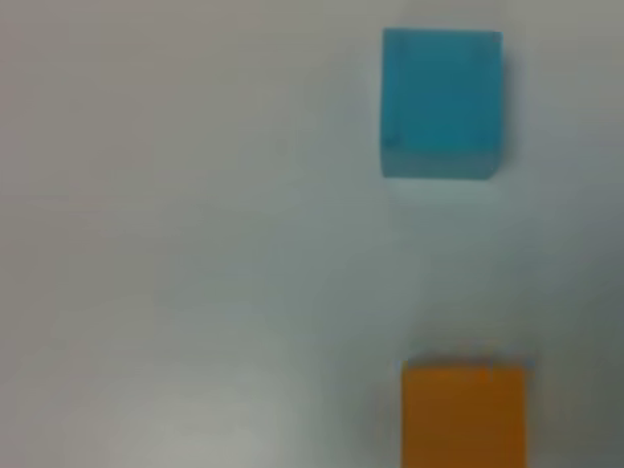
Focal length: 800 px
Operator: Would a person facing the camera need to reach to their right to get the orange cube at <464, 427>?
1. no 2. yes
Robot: 1.
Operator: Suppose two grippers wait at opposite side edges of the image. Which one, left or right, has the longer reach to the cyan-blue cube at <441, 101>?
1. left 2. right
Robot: 1.
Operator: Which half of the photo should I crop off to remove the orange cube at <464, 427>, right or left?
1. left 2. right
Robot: 2.
